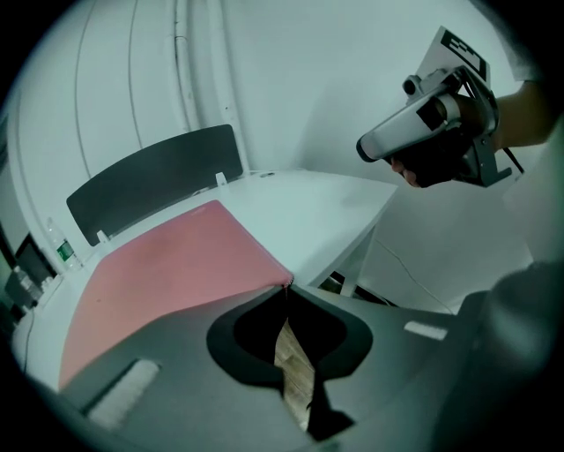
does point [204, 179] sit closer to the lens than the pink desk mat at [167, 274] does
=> nope
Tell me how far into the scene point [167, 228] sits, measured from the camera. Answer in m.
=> 0.278 meters
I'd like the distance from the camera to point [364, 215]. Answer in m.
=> 0.204 meters
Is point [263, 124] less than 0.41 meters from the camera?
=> nope
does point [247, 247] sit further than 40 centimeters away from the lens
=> nope
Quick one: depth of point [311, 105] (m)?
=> 0.445 meters
